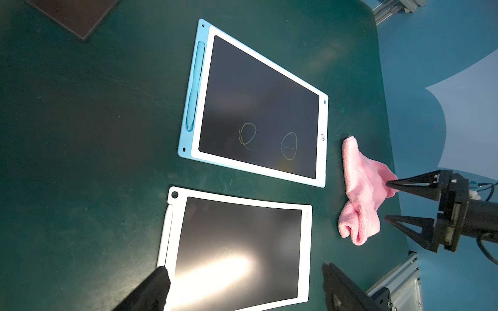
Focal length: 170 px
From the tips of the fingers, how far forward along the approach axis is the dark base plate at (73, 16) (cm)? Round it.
16 cm

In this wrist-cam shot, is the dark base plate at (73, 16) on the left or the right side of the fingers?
left

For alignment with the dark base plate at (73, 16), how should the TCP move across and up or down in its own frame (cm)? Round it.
left by 18 cm, up by 13 cm

